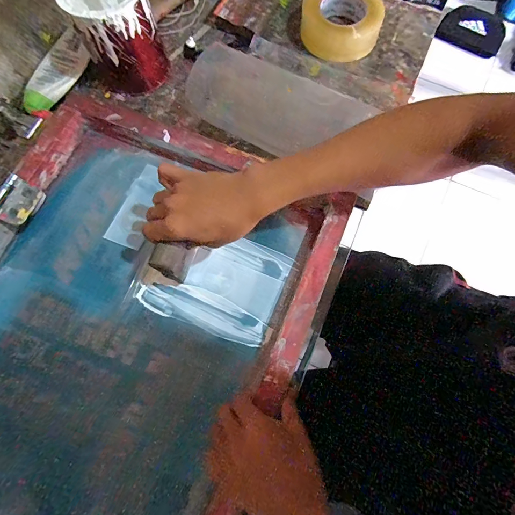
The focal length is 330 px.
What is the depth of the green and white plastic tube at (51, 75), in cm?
53.2
